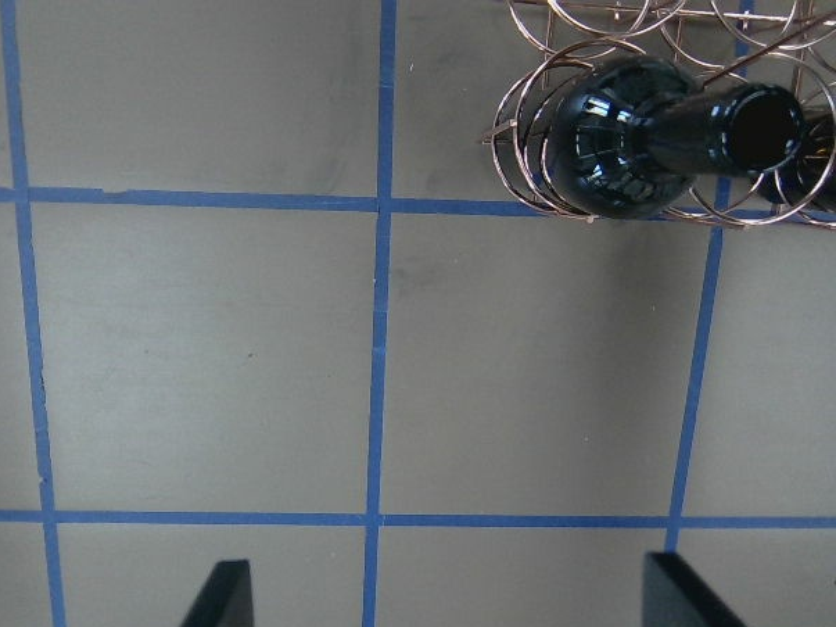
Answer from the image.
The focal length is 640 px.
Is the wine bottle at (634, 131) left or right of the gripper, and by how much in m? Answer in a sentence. Laterally, the wine bottle at (634, 131) lies away from the gripper tips by 0.084 m right.
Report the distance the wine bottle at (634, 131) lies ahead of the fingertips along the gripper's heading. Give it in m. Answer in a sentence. The approach-axis offset between the TCP and the wine bottle at (634, 131) is 0.110 m.
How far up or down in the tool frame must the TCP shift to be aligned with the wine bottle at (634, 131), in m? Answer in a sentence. The TCP, moving up or down in the tool frame to center on the wine bottle at (634, 131), needs to go 0.130 m up.
